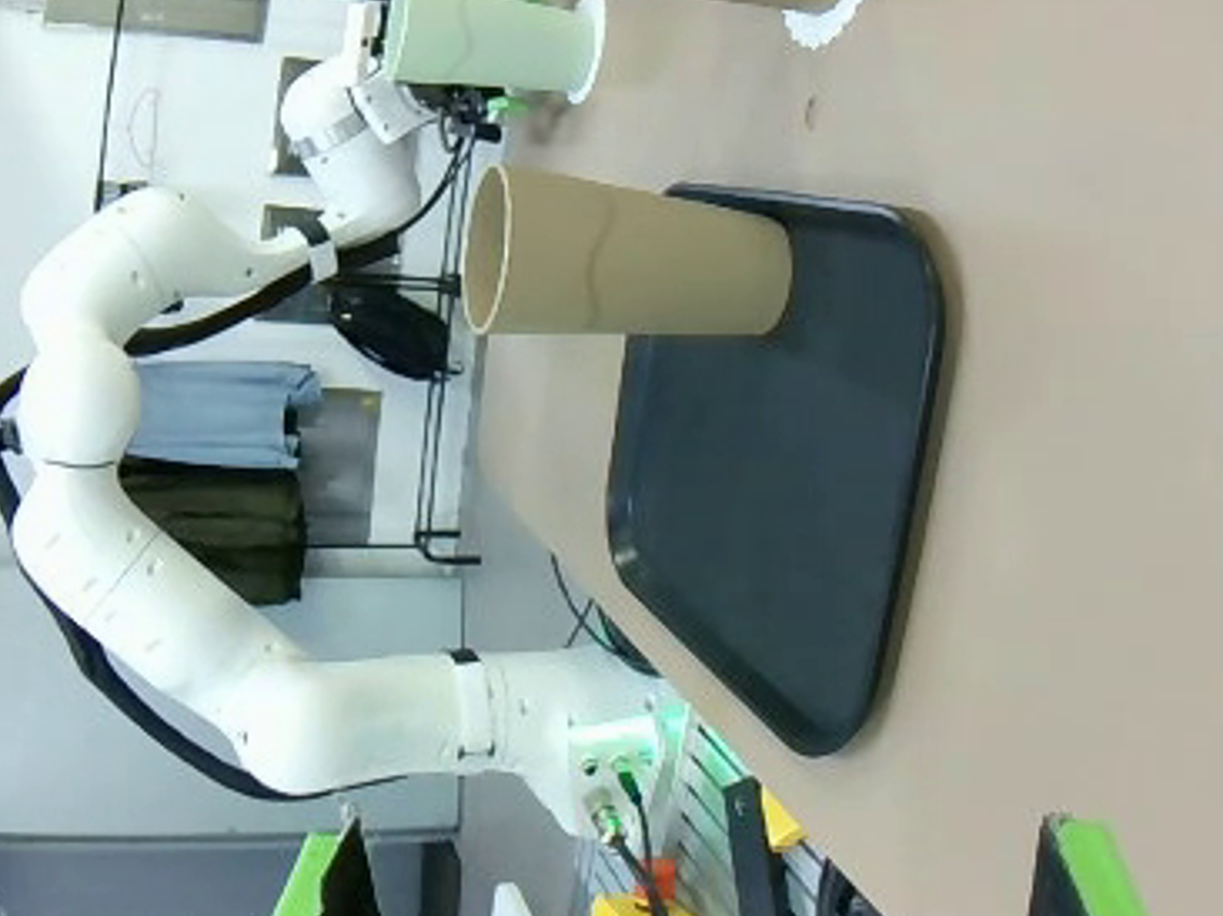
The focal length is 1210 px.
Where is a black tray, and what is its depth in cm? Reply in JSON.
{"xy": [766, 466], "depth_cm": 64.5}
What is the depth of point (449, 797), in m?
4.865
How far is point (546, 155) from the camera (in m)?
1.019
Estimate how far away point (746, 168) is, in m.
0.674
